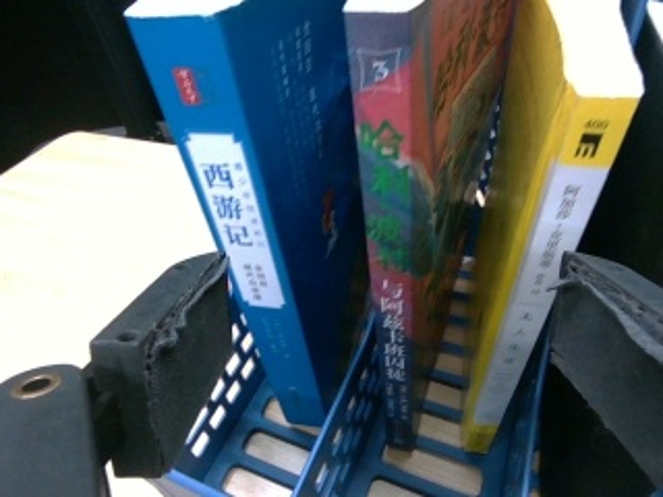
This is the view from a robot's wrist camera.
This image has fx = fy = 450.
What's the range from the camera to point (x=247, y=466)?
10.7 in.
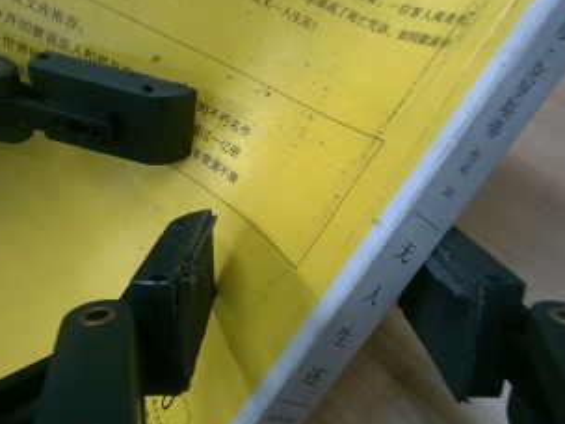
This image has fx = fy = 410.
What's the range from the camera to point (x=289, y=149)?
4.0 in.
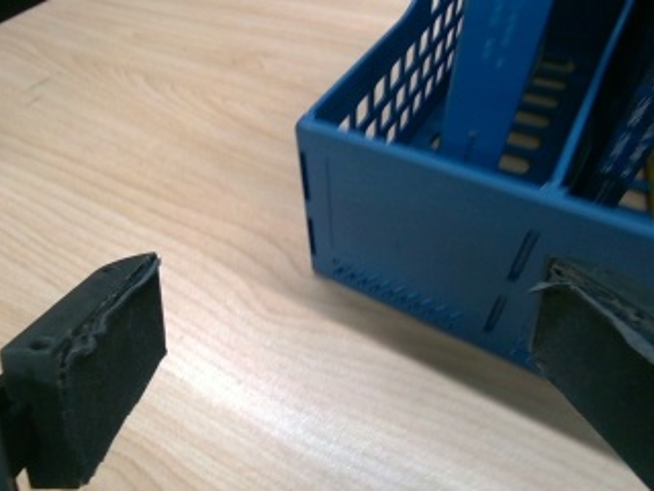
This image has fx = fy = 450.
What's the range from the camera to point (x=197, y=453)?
6.8 in.
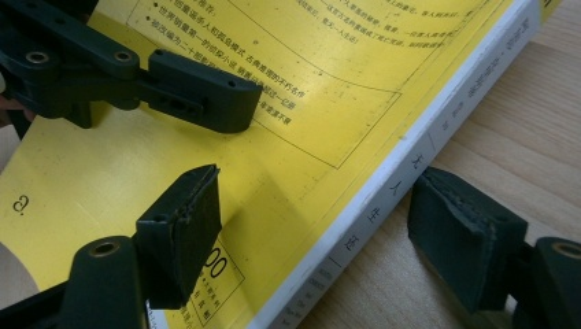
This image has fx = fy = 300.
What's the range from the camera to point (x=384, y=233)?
4.3 in.
